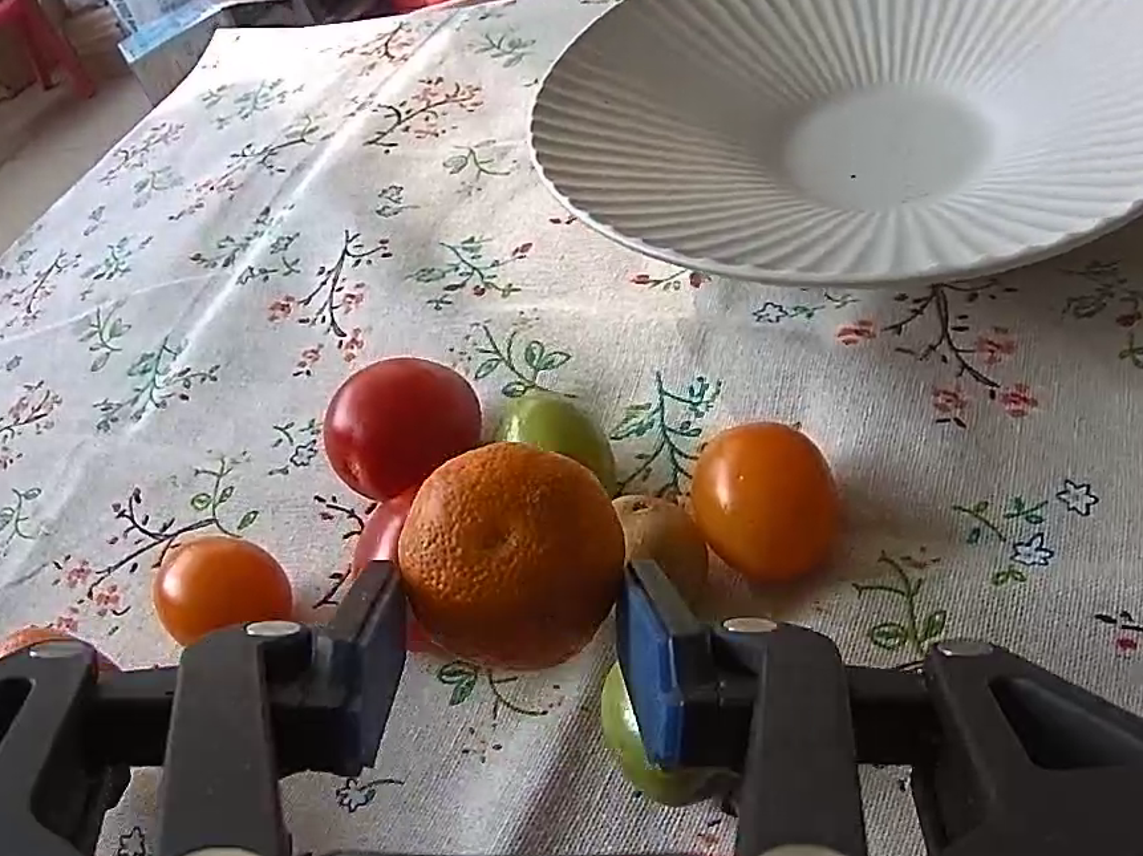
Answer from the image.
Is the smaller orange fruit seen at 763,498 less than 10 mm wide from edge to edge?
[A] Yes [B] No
[B]
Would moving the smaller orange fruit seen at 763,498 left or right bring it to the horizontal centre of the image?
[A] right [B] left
[B]
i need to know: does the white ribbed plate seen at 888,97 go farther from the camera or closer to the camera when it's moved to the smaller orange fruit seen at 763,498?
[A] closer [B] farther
[A]
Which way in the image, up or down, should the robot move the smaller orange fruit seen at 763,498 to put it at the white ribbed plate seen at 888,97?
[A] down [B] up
[B]
